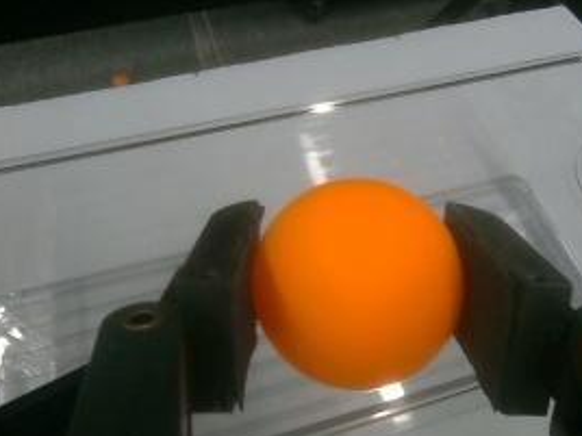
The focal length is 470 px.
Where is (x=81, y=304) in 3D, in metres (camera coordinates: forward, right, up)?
(0.195, -0.085, -0.035)

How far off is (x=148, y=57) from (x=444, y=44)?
1.083m

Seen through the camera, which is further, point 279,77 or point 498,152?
point 279,77

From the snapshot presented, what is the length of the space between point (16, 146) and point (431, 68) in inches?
9.08

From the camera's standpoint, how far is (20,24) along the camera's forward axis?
3.833 feet

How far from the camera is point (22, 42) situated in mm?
1231

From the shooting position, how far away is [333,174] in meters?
0.228

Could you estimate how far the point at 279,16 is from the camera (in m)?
1.304

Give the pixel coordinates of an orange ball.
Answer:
[355,278]

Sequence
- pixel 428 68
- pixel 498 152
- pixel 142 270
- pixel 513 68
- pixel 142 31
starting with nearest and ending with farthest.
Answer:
pixel 513 68
pixel 142 270
pixel 498 152
pixel 428 68
pixel 142 31

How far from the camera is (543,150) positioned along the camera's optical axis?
0.210 meters

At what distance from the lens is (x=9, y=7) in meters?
1.129

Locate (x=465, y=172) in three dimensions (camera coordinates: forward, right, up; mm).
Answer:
(230, 87, 23)

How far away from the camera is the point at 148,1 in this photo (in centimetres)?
117.4

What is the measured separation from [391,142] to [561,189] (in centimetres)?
8.2

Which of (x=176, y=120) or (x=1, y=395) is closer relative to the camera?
(x=1, y=395)

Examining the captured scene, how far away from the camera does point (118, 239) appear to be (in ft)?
0.690

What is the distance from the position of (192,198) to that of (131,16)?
1.158 m
